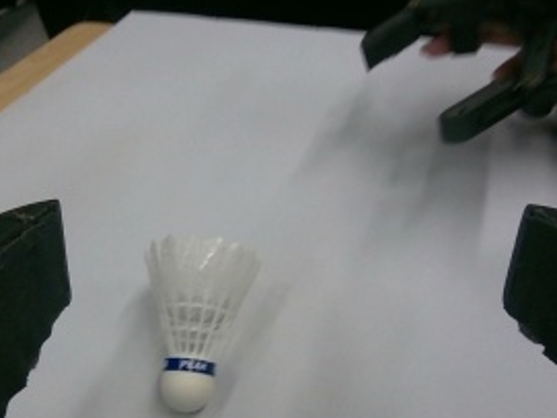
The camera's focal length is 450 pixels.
depth reading for the point at (418, 318) = 25.1cm
the point at (484, 303) distance from lens = 25.6cm
the point at (23, 167) depth = 35.2cm
farther from viewpoint the point at (229, 153) vs the point at (290, 264) = the point at (229, 153)
the point at (518, 138) camera range = 35.3cm
the point at (77, 147) z-depth = 36.9cm
